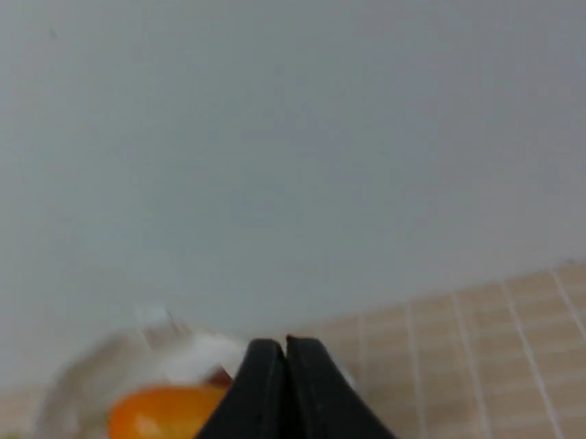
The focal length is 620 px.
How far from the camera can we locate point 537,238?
1.924ft

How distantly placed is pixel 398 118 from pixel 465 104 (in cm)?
5.3

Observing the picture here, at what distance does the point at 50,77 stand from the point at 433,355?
0.40 meters

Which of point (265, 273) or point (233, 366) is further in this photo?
point (265, 273)

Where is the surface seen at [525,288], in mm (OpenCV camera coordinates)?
(214, 64, 591)

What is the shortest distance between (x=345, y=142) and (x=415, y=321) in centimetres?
18.7

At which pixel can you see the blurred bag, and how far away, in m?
[122, 369], 0.497 m

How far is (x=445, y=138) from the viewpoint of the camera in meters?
0.52

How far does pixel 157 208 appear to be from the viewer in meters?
0.56

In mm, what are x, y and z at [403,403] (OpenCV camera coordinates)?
(88, 148, 507)

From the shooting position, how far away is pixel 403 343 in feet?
1.87

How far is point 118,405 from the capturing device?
43.2 centimetres

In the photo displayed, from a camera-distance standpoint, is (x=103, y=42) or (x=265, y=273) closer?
(x=103, y=42)

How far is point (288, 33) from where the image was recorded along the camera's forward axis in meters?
0.47

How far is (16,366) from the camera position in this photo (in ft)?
2.12

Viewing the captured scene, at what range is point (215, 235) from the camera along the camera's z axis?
0.57 m

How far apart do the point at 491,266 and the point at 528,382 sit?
1.700 feet
